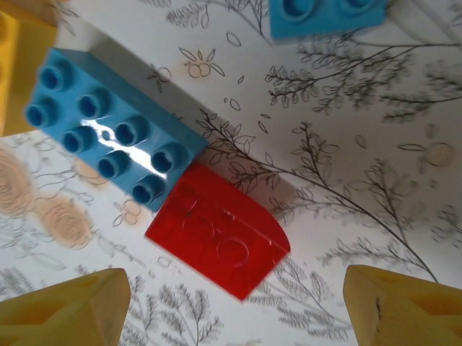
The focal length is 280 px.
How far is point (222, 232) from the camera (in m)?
0.105
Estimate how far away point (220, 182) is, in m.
0.115
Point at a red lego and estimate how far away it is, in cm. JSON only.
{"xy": [212, 226], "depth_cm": 10.5}
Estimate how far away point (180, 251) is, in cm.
11.1
